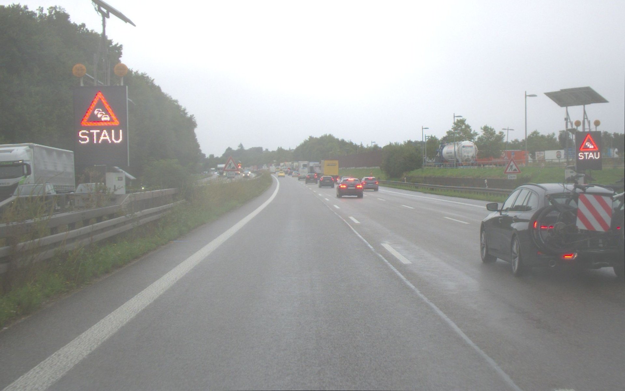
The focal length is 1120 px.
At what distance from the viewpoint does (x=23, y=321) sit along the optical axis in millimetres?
11676

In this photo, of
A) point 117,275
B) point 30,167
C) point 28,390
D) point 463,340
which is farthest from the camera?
point 30,167

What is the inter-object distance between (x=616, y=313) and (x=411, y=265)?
24.0 feet

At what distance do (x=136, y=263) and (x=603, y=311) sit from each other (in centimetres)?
849

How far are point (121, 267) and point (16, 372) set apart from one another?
895 centimetres

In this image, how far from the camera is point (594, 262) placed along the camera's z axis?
14.6 metres

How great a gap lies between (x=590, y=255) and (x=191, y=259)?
8.73 m

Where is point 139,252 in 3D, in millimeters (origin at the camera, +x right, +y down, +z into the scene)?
(-3152, 1107, 20592)

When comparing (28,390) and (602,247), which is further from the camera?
(602,247)

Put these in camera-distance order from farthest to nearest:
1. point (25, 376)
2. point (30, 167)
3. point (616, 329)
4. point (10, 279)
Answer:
point (30, 167) → point (10, 279) → point (616, 329) → point (25, 376)

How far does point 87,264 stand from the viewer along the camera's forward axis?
626 inches

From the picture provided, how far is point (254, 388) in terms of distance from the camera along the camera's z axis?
822 cm

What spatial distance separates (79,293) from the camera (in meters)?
14.9

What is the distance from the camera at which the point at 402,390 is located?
8149 millimetres

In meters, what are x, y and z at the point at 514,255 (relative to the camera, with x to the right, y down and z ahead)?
(3.32, 1.03, 18.14)

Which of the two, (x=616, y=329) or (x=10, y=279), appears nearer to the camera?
(x=616, y=329)

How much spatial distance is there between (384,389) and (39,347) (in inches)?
145

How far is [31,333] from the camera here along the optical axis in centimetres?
1120

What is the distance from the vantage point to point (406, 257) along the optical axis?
2187cm

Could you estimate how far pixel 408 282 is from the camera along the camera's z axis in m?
16.8

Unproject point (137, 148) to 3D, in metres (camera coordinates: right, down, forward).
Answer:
(-4.46, -1.10, 28.73)

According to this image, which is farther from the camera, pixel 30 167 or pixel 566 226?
pixel 30 167

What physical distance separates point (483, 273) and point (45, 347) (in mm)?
9604
